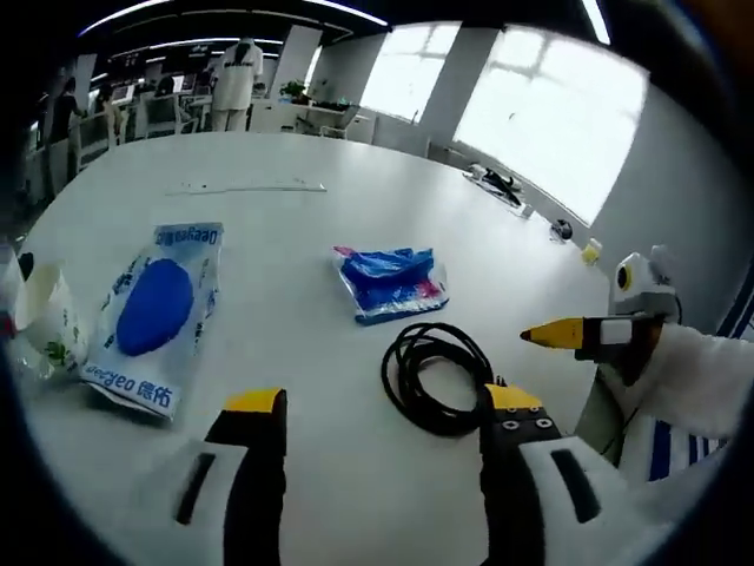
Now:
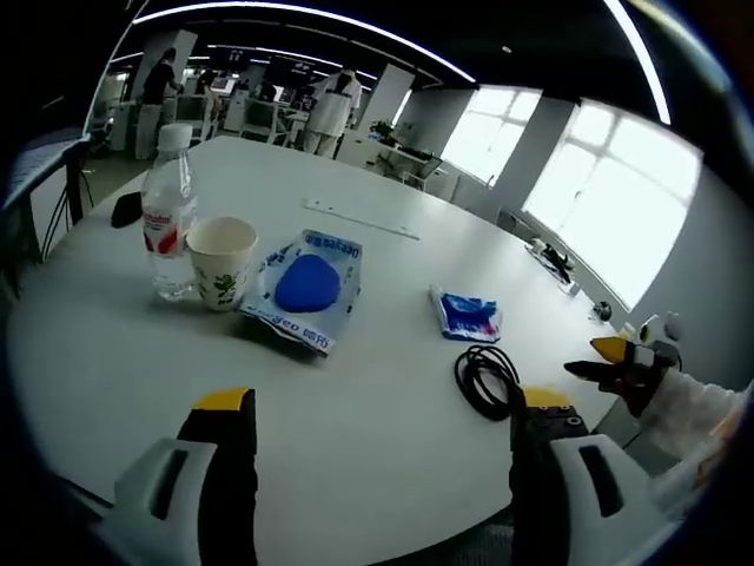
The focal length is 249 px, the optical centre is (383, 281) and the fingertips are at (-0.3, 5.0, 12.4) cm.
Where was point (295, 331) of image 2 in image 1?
[129, 391]
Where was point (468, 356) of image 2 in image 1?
[399, 347]
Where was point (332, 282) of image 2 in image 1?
[183, 291]
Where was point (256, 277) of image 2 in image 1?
[98, 319]
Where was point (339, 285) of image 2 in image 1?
[193, 293]
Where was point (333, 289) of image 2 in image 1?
[185, 301]
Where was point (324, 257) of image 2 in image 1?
[175, 258]
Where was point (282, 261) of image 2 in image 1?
[129, 282]
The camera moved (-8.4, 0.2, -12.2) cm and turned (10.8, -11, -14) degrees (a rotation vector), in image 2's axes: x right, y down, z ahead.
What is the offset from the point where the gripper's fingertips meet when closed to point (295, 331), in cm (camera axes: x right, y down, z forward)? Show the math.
Match in image 1: (129, 391)
Lens distortion: too large to triangulate
Depth by eye ≈ 22.6 cm
Right of the camera ≈ -8.6 cm
Down from the camera ≈ 4.8 cm
From the fingertips = (right, down, depth) − fingertips = (-8.6, 4.8, 22.6) − (-0.3, 5.0, 12.4) = (-8.3, -0.2, 10.2) cm
Would the fingertips close on that exact spot? no
